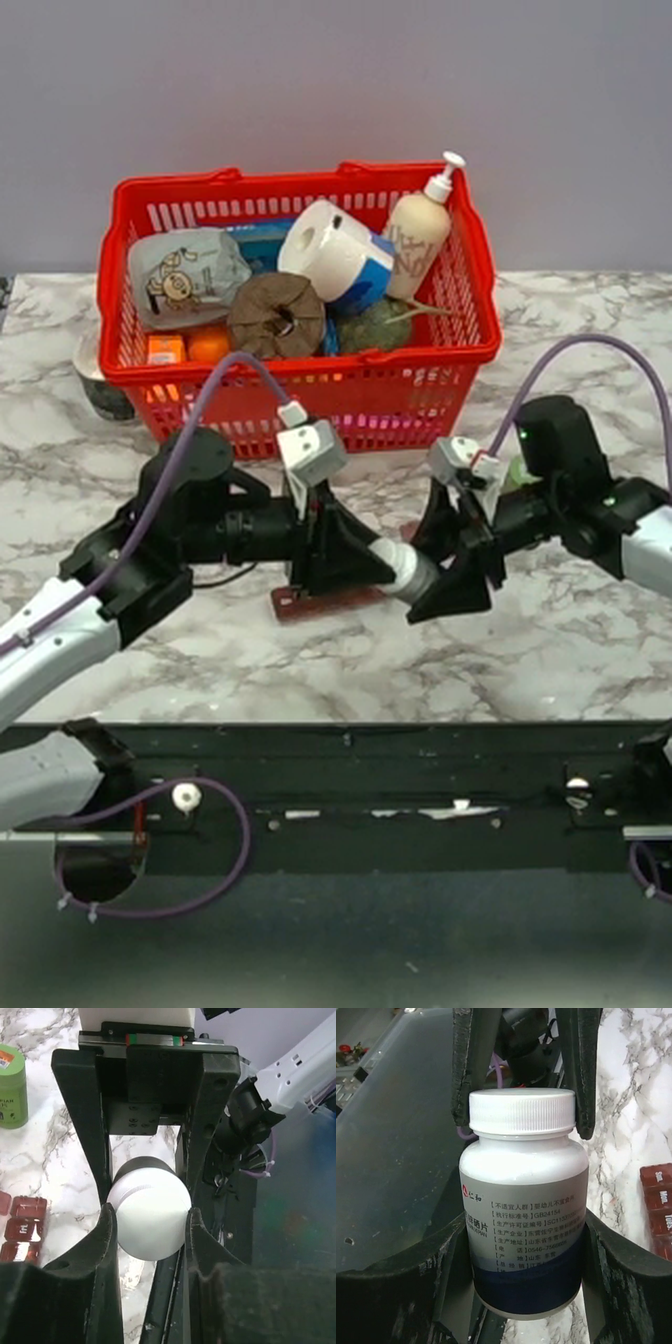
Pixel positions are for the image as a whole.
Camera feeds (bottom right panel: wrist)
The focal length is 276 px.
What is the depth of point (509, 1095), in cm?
8.5
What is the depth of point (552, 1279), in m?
0.103
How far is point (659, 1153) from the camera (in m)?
0.352
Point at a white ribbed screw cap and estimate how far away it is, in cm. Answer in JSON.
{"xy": [521, 1111], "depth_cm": 8.5}
